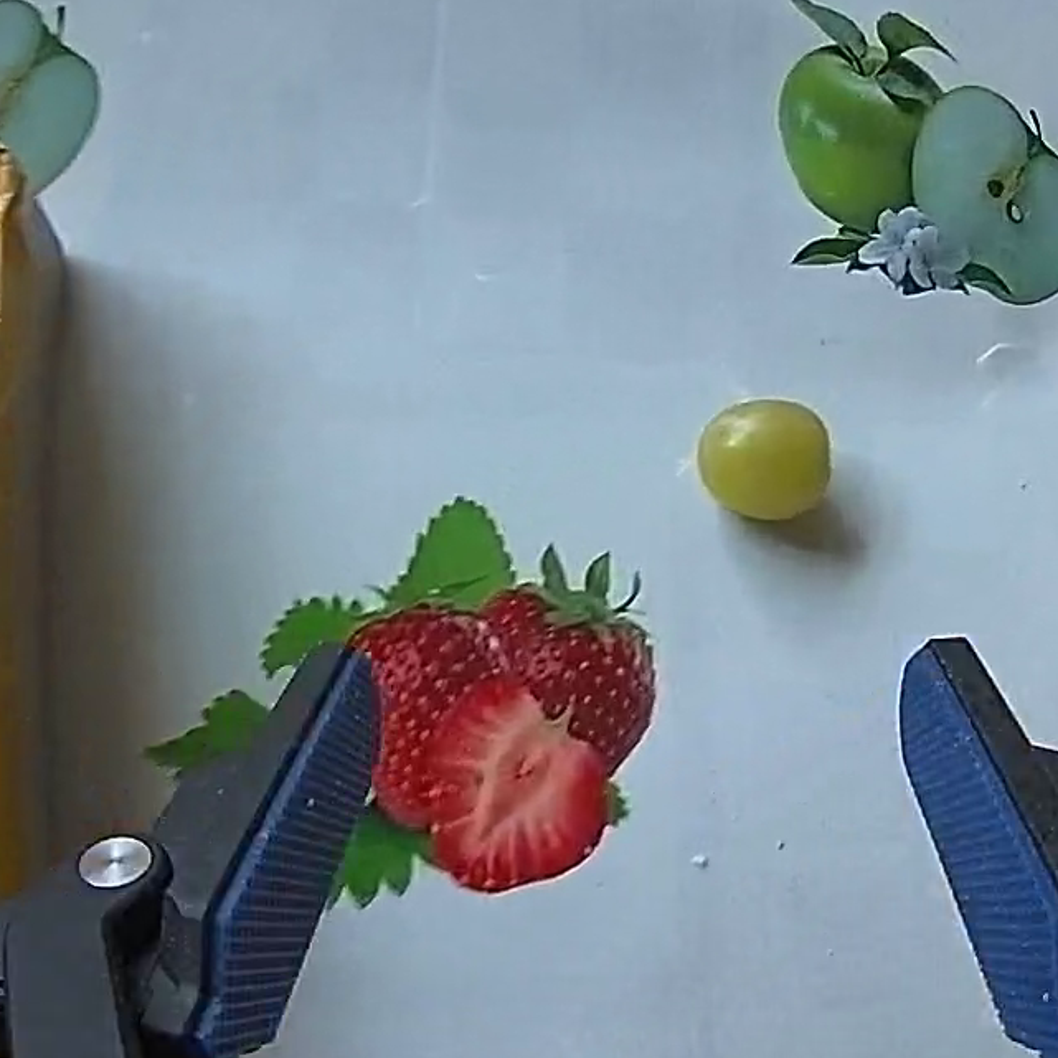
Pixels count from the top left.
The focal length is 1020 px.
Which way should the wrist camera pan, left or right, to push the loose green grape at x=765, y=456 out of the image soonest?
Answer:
Left
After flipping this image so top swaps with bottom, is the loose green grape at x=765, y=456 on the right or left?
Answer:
Right
